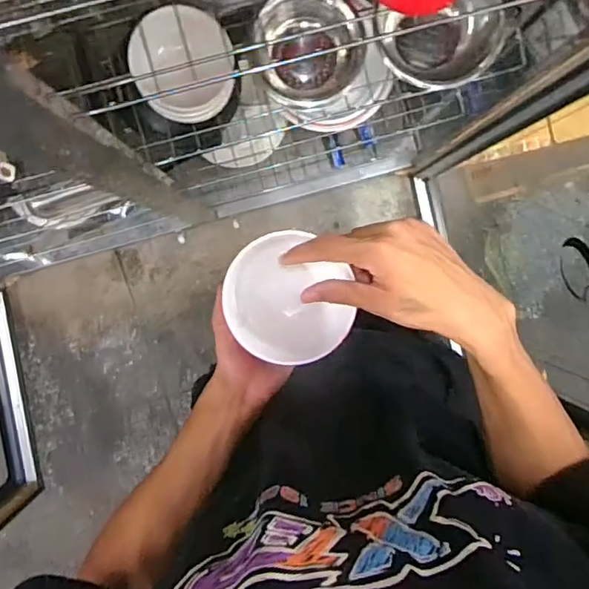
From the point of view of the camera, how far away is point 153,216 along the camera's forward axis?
4.252 feet

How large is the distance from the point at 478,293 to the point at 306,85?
468 millimetres

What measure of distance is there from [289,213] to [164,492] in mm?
1036

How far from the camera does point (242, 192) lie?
1.320 metres

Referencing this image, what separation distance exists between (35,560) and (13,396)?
492 millimetres

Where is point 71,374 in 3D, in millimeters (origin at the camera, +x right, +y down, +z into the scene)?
(-629, 227, 1495)

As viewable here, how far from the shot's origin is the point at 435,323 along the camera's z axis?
1.330ft

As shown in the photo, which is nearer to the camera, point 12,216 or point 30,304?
point 12,216

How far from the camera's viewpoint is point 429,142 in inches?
49.45

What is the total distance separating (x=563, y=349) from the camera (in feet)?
5.123

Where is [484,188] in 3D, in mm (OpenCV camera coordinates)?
(540, -300, 1505)

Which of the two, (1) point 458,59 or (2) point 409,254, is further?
(1) point 458,59

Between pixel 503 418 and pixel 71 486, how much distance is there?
1.396 meters

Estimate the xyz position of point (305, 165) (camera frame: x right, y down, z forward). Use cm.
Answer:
(2.9, -32.3, 132.3)

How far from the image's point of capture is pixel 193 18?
0.611 metres

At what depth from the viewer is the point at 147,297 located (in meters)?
1.488

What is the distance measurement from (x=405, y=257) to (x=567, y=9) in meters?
0.568

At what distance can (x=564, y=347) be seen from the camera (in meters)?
1.559

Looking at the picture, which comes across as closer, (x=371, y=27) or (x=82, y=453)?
(x=371, y=27)

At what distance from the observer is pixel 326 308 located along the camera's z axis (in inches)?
17.88

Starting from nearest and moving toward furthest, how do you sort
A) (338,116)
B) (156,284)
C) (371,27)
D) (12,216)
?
(371,27) < (338,116) < (12,216) < (156,284)

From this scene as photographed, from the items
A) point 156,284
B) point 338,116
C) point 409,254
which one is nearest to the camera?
point 409,254

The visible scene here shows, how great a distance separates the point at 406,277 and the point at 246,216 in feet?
3.367
